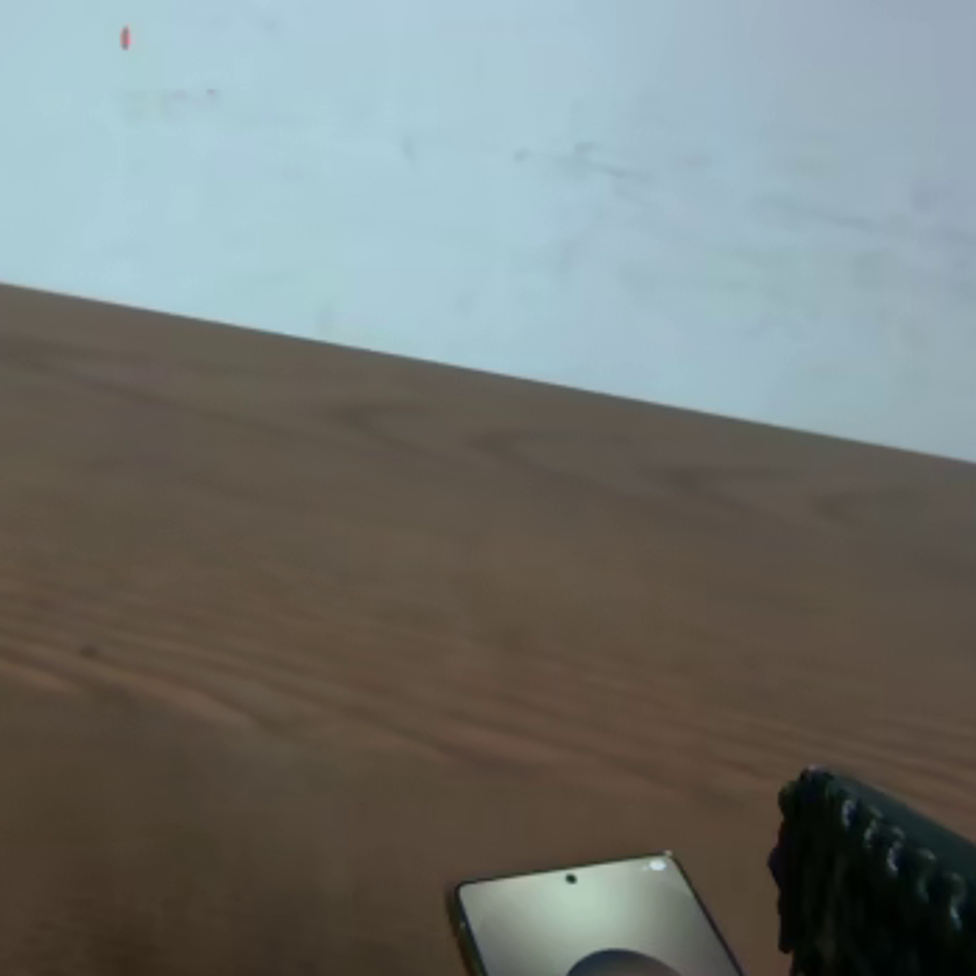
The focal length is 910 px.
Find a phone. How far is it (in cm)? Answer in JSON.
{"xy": [581, 935], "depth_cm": 26.0}
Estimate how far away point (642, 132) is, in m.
0.54
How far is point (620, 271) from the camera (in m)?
0.58
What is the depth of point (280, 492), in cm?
45.6
